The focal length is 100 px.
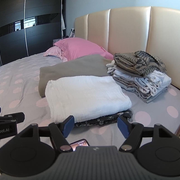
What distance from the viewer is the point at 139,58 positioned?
1.225 feet

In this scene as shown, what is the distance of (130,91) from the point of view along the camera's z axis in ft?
1.647

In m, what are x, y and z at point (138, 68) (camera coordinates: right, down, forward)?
(0.198, -0.090, 0.388)

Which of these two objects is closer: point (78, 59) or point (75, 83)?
point (75, 83)

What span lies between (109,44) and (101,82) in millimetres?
764

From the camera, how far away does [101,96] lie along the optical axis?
35.9 centimetres

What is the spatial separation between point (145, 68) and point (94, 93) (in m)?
0.239

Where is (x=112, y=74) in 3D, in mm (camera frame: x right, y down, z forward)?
(133, -89, 599)

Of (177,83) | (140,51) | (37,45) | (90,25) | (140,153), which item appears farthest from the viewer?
(37,45)

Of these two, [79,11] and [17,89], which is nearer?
[17,89]

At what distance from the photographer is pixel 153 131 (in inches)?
2.82

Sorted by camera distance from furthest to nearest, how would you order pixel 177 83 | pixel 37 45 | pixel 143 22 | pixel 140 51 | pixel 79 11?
pixel 37 45
pixel 79 11
pixel 143 22
pixel 177 83
pixel 140 51

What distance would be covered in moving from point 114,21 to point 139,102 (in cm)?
84.4

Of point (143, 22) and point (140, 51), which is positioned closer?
point (140, 51)

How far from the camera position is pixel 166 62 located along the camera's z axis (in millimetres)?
556

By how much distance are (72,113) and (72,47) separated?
735 mm

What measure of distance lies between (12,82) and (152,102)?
0.946m

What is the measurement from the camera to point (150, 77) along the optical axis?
39.7 centimetres

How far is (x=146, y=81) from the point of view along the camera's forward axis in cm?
42.2

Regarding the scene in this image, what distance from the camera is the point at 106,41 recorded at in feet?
3.488

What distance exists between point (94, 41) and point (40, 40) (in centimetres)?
165.5

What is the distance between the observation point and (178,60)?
1.526 feet

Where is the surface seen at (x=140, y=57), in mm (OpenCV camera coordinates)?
(217, -140, 392)
